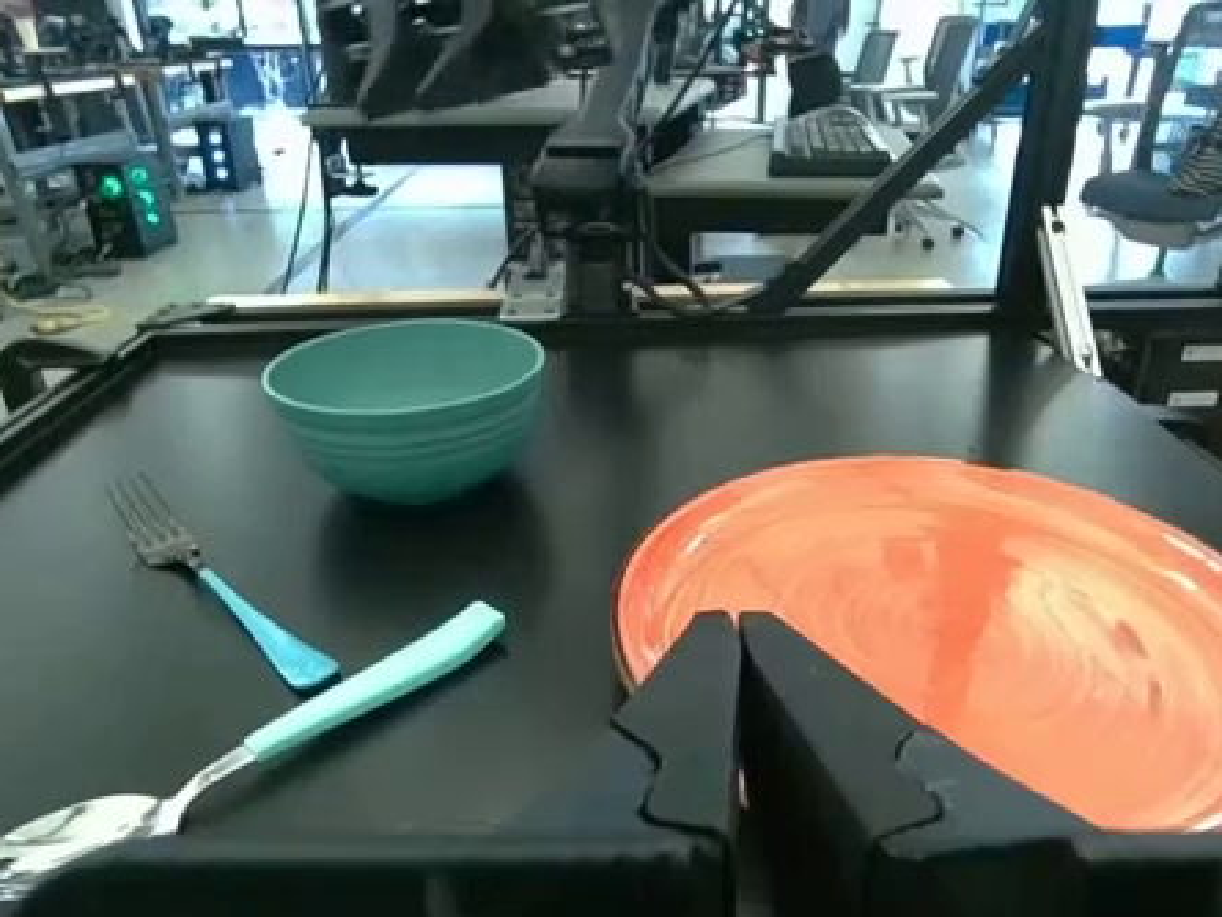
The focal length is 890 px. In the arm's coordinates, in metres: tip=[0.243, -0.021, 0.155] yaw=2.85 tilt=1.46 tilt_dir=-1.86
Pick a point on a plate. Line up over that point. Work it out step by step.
Plate: pixel (1014, 632)
Spot straight below the gripper: below the picture
Error right in the picture ≈ 0.132 m
Error up in the picture ≈ 0.216 m
Picture right, in the arm's axes = (cos(yaw), sin(yaw)) = (cos(2.85), sin(2.85)) = (-0.958, 0.287)
Picture up, in the arm's axes = (-sin(yaw), cos(yaw)) = (-0.287, -0.958)
Move = error right × picture right + error up × picture up = 0.132 × (-0.958, 0.287) + 0.216 × (-0.287, -0.958) = (-0.188, -0.169) m
Target = tip + move = (0.243, -0.021) + (-0.188, -0.169) = (0.055, -0.190) m
Distance to move = √((-0.188)² + (-0.169)²) = 0.253 m
Lined up to begin with (within 0.02 m)? 0.253 ≥ 0.02, so no
